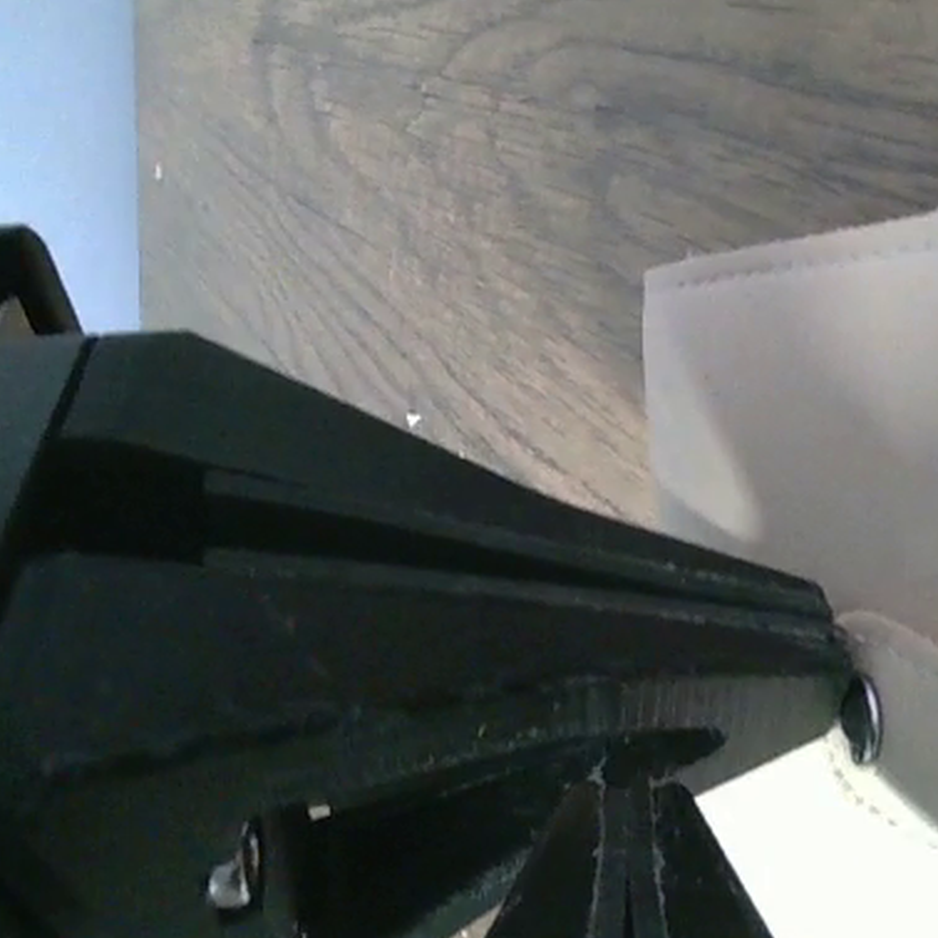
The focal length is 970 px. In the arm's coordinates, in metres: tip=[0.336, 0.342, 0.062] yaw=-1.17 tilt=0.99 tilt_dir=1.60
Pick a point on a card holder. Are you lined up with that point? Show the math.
Card holder: at (904, 413)
Where the gripper would land if it went straight down: (626, 838)
Offset right in the image ≈ 0.010 m
Offset up in the image ≈ 0.040 m
Image right, in the arm's axes = (cos(yaw), sin(yaw)) = (cos(-1.17), sin(-1.17)) = (0.390, -0.921)
Image up, in the arm's axes = (-sin(yaw), cos(yaw)) = (0.921, 0.390)
Move = offset right * image right + offset up * image up = 0.010 * (0.390, -0.921) + 0.040 * (0.921, 0.390) = (0.041, 0.006) m
Goal = tip + move = (0.336, 0.342) + (0.041, 0.006) = (0.377, 0.348) m
Length of the move = sqrt(0.041^2 + 0.006^2) = 0.041 m
Lined up (within 0.02 m)? 0.041 >= 0.02, so no
